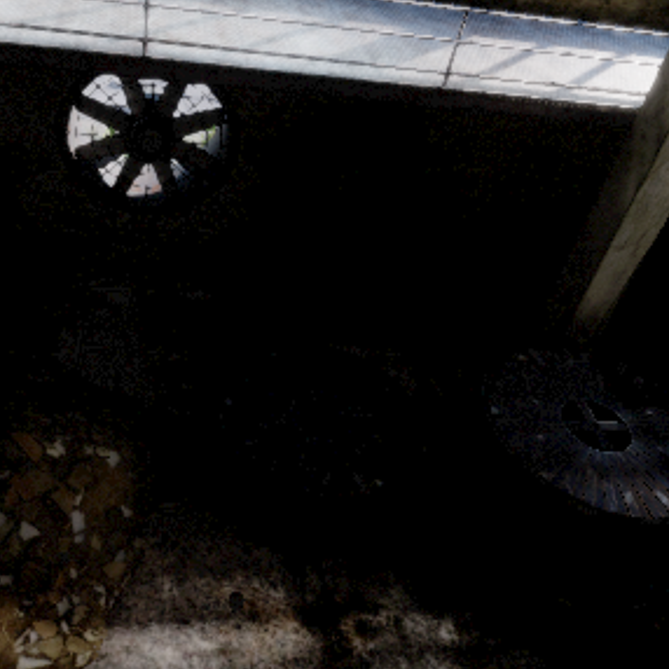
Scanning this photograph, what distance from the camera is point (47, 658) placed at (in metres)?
6.15

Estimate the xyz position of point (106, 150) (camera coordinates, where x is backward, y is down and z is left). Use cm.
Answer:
(-885, -228, 284)

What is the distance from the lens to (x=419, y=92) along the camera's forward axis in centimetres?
640

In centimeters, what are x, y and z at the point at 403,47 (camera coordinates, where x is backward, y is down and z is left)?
(-702, -275, -62)

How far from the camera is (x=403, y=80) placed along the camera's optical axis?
20.9ft

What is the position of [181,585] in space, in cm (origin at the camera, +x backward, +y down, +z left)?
(-690, 225, 143)

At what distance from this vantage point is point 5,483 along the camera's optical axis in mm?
6518

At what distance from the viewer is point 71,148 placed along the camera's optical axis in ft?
28.6

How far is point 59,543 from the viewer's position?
6.60 m

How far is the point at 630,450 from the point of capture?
22.8 ft

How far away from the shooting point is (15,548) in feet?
20.9

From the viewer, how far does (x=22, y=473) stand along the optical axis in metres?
6.63
